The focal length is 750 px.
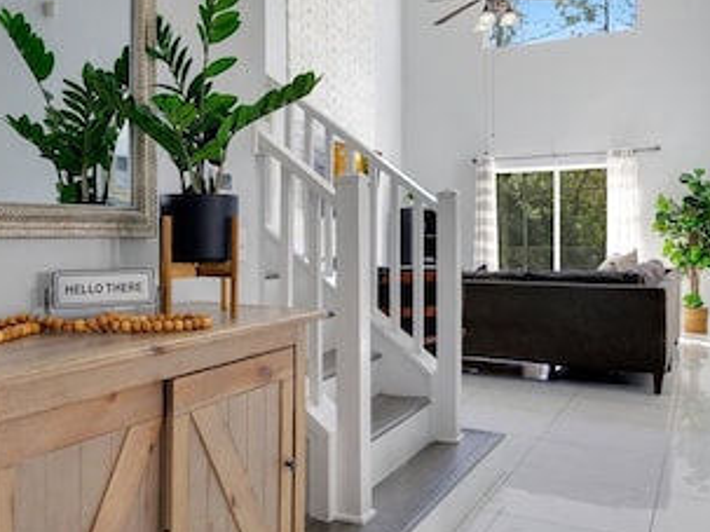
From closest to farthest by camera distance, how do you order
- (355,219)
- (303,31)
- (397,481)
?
(355,219) → (397,481) → (303,31)

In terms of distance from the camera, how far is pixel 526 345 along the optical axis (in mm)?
5509

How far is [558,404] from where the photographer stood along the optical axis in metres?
4.92

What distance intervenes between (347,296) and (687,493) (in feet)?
6.23

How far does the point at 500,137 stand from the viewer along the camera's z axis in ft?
30.9

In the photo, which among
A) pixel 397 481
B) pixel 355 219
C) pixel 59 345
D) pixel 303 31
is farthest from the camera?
pixel 303 31

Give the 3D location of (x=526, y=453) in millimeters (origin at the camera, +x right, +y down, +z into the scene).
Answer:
(801, 910, 3797)

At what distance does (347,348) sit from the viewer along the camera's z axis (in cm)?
231

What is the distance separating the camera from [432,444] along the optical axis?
329 centimetres

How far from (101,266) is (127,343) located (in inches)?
22.0

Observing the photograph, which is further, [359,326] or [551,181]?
[551,181]

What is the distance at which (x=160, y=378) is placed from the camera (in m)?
1.45

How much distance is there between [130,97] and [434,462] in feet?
6.25

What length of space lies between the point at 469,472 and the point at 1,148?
6.90 feet

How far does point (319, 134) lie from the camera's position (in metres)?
7.68

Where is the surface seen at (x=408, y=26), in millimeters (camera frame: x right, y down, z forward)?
(626, -3028, 9786)

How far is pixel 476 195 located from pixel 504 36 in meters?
1.93

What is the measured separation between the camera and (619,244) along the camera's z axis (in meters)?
8.84

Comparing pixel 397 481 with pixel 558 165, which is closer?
pixel 397 481

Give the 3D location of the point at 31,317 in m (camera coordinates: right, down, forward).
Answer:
(-0.73, 0.12, 1.60)

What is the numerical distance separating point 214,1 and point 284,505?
1.29 meters

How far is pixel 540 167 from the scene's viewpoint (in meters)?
9.28

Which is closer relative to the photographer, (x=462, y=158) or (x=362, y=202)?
(x=362, y=202)
